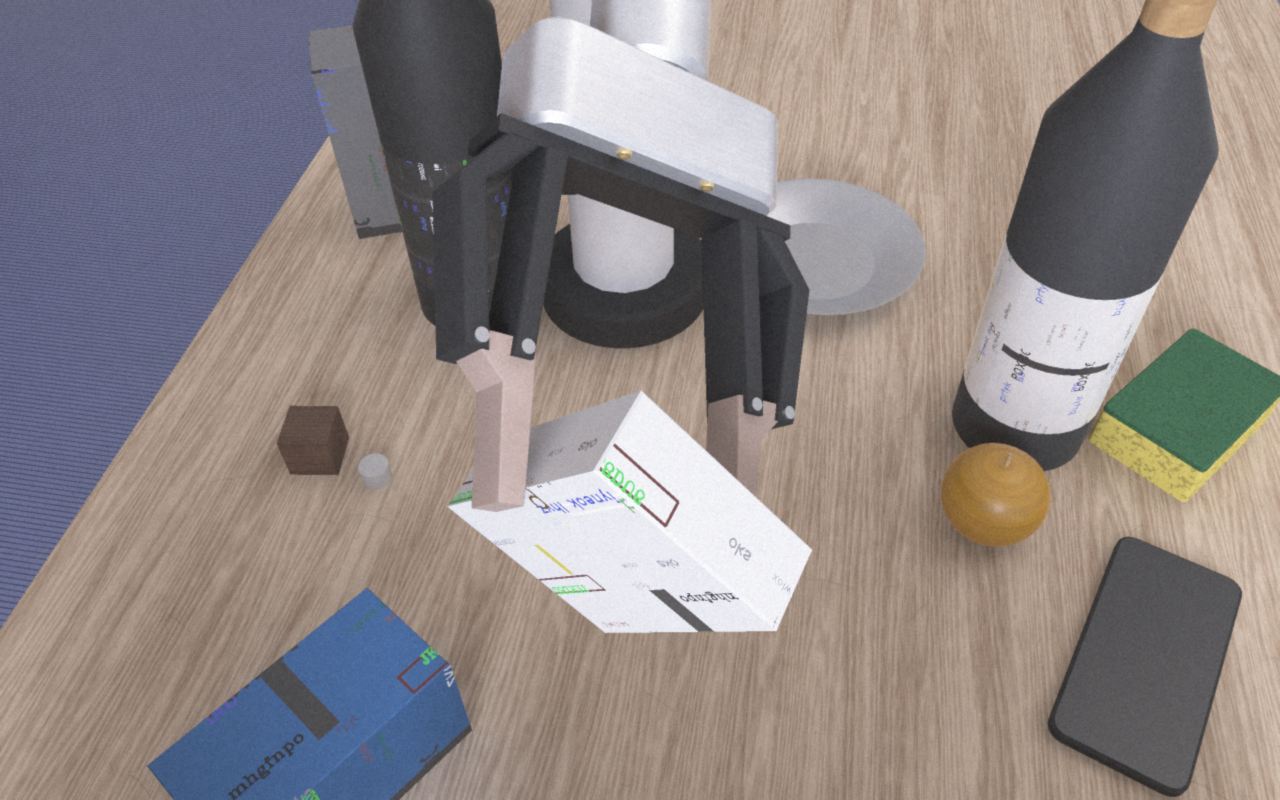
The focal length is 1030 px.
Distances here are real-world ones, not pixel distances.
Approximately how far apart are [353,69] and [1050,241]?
0.498 m

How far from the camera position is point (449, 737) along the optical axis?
0.554 meters

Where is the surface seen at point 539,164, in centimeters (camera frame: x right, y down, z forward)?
(-3.1, -7.3, 31.9)

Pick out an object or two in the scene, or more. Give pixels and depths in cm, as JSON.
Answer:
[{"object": "sponge", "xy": [1187, 413], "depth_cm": 66.4}, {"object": "phone", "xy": [1147, 666], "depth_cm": 58.0}]

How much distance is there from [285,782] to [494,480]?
0.269 meters

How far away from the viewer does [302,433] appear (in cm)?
67.5

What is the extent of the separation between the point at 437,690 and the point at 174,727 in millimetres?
174

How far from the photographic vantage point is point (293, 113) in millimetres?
2216

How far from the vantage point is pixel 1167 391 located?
67.7 cm

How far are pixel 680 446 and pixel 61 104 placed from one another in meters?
2.449

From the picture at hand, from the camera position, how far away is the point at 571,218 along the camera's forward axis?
73.7cm

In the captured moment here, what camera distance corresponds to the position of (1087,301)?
1.868ft

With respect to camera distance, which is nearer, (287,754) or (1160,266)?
(287,754)

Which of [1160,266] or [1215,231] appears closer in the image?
[1160,266]

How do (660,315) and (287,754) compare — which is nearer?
(287,754)

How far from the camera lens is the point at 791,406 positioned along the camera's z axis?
1.175 feet

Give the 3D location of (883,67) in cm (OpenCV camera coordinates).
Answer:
(24.2, -33.1, 102.2)

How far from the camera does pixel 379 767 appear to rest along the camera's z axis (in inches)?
20.13
